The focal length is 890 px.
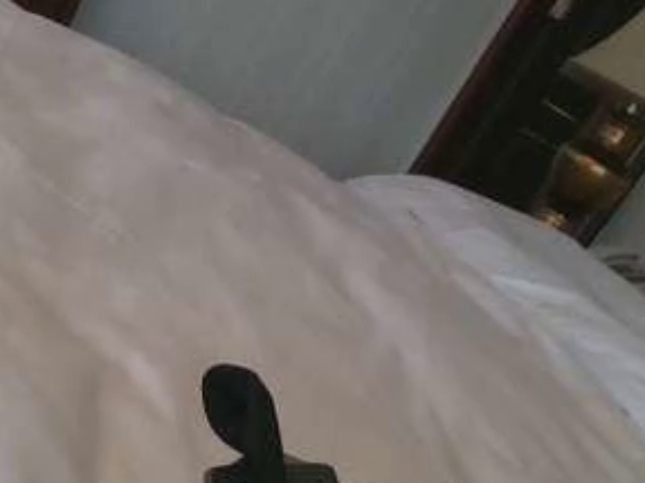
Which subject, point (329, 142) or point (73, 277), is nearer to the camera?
point (73, 277)

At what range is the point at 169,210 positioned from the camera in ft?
2.409

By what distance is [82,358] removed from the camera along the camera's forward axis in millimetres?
434

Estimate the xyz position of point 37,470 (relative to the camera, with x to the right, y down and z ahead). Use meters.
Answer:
(-0.109, 0.088, 0.327)

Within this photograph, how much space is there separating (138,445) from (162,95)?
2.661 ft

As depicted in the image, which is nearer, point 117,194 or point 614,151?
point 117,194

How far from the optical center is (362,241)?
3.336 ft

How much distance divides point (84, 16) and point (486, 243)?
2.270 metres

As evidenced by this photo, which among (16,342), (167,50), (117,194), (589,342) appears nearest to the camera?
(16,342)

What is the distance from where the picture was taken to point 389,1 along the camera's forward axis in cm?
352.6

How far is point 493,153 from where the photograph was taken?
377.1 centimetres

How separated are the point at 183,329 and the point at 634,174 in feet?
7.600

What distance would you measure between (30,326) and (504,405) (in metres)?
0.456

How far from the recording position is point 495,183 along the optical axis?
148.33 inches

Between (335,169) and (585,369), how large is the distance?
8.908ft

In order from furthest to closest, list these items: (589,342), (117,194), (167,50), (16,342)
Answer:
(167,50) > (589,342) > (117,194) > (16,342)

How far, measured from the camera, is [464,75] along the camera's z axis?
3753 millimetres

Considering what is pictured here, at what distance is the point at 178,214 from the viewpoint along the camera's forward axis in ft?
2.429

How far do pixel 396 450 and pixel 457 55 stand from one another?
3.297 meters

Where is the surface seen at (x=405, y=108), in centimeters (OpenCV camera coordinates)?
(33.2, -54.1, 373.2)

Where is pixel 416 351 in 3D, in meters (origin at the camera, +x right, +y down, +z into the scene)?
(0.078, 0.094, 0.763)

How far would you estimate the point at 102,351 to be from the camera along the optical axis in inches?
17.87

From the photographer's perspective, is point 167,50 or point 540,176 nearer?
point 167,50
